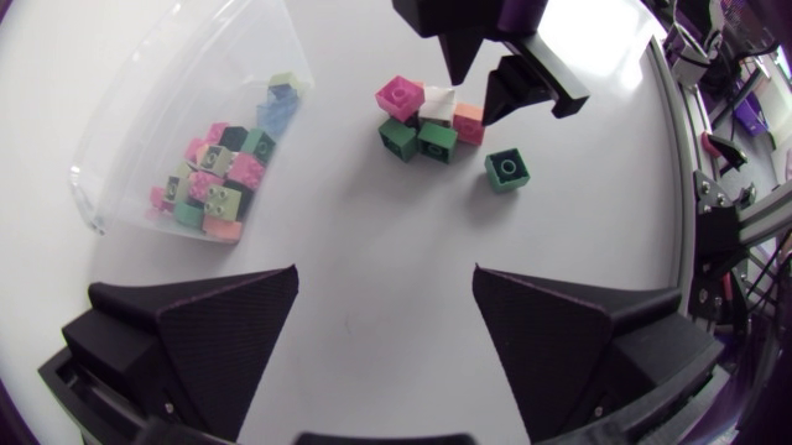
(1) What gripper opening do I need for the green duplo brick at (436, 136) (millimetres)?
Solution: around 34 millimetres
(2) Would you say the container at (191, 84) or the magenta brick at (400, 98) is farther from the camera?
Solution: the magenta brick
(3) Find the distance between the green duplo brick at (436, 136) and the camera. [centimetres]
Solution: around 23.9 centimetres
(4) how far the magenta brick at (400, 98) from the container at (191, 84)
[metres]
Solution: around 0.173 metres
